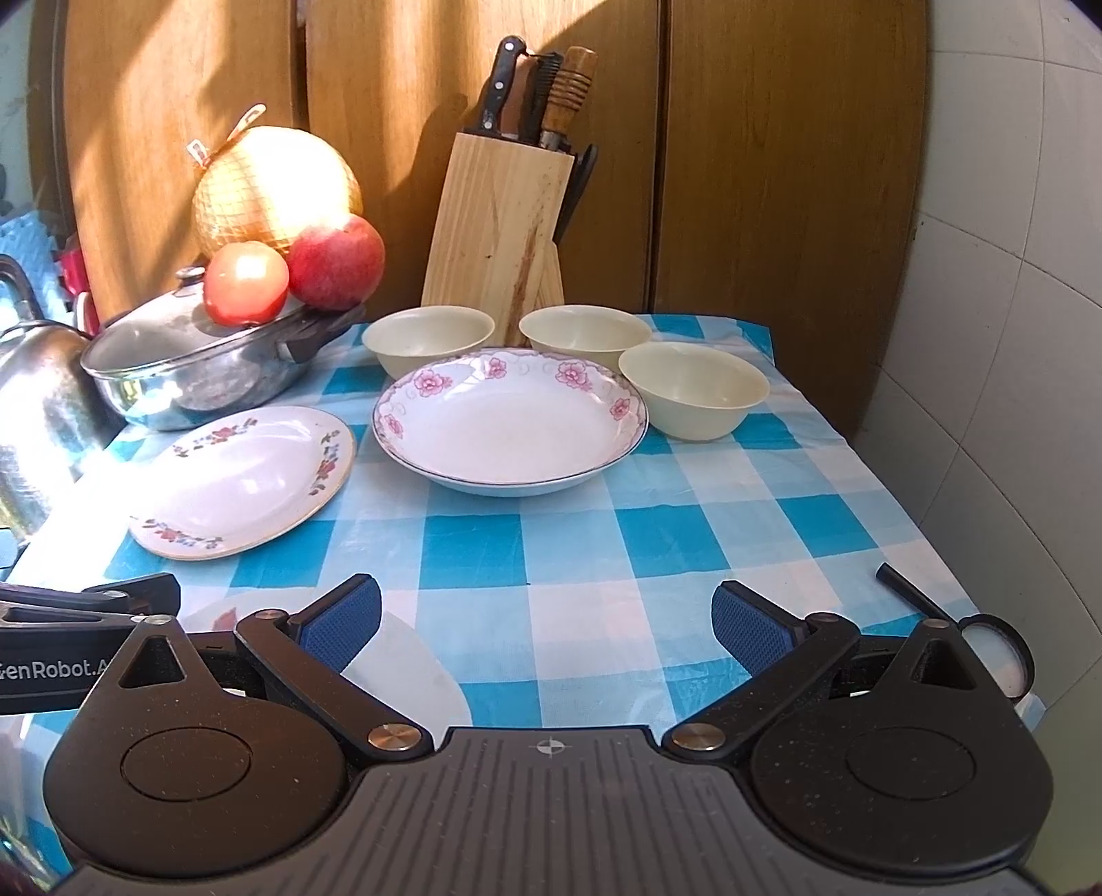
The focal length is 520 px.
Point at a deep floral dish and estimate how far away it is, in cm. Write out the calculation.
Position in the image: (510, 428)
Opposite edges: (372, 418), (647, 427)
Size in pixels = √((647 − 372)² + (427 − 418)²) = 275 px
Actual size ≈ 17.7 cm
Depth = focal length × actual size / size in pixels = 520 × 17.7 / 275 = 33.5 cm
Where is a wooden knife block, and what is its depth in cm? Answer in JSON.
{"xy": [503, 235], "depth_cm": 43.9}
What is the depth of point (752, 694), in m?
0.065
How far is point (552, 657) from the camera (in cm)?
22.0
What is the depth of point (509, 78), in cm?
37.3
